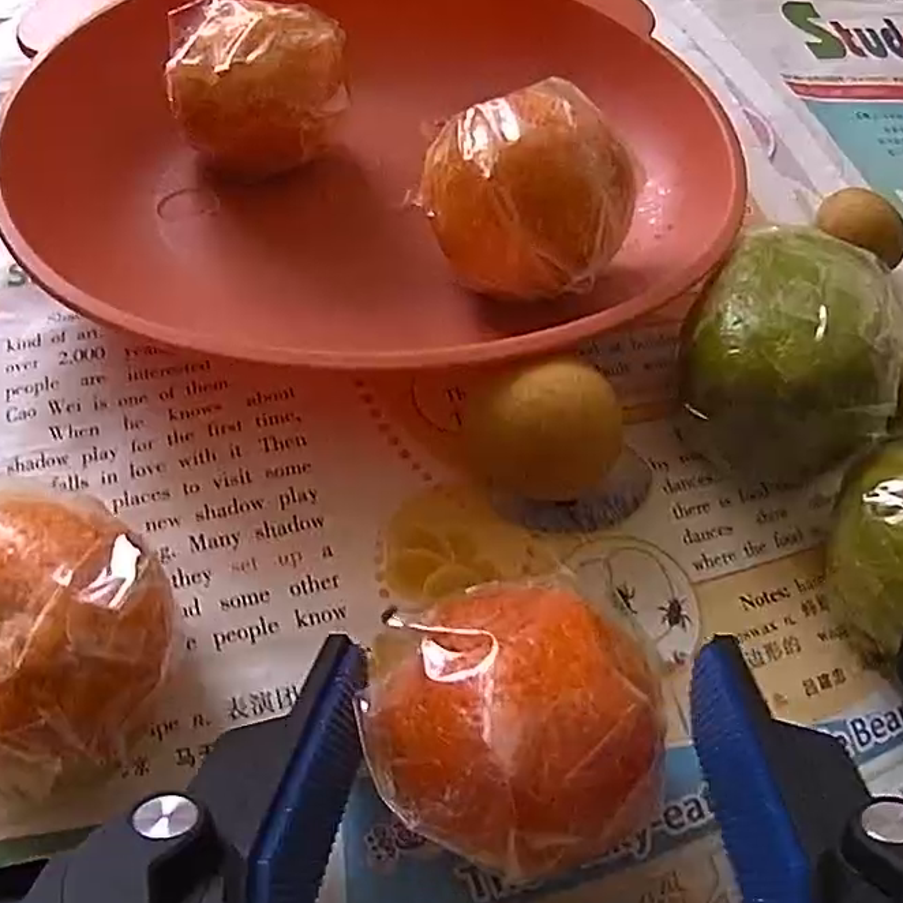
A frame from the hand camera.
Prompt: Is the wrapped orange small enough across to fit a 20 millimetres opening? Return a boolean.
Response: false

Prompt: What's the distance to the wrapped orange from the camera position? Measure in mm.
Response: 92 millimetres

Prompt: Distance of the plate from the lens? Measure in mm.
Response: 144 millimetres

